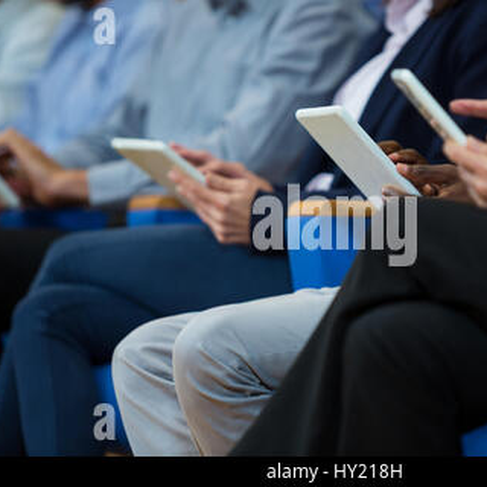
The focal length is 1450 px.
Input: How much distance separates the camera from the white digital tablet at <353, 151>?
Output: About 196 centimeters
Input: Distance from the white digital tablet at <353, 151> to the black trousers at <461, 338>?
Output: About 41 centimeters
